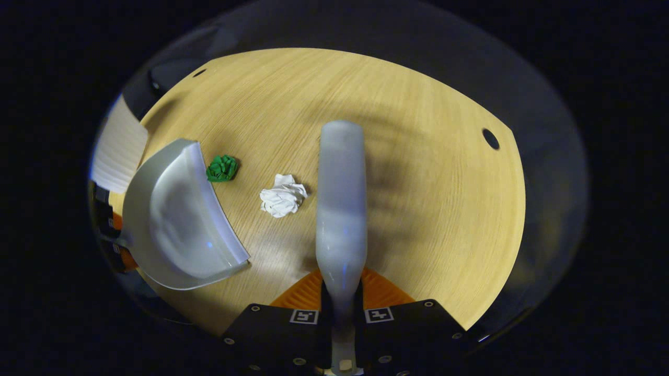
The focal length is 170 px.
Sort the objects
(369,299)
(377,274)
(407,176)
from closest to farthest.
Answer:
(369,299), (377,274), (407,176)

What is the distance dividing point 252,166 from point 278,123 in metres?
0.071

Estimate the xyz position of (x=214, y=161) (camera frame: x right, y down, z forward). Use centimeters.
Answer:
(-14.2, -4.1, 15.6)

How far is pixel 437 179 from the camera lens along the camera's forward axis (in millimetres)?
173

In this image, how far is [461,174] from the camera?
17.6 centimetres

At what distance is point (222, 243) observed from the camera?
0.496 ft

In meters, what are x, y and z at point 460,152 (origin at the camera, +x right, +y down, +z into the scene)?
(0.182, -0.066, 0.186)

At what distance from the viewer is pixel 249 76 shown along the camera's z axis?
0.219 meters

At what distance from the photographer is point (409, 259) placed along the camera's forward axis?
147 mm

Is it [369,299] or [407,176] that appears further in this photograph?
[407,176]

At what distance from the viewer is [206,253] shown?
0.147 meters

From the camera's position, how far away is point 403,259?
14.7cm

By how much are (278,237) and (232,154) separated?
12.9 cm

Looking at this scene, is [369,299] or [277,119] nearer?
[369,299]

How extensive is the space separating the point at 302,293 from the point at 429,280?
13.9 cm

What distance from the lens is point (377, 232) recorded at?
0.515 feet

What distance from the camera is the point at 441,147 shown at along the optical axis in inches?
7.36

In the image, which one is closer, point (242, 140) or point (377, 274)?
point (377, 274)

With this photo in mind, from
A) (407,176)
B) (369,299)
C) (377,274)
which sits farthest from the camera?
(407,176)

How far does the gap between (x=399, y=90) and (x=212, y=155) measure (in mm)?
305

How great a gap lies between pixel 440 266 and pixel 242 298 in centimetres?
23.3

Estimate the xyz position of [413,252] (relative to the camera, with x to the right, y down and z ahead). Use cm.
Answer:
(8.0, 7.0, 14.9)

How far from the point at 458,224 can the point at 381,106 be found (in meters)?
0.204
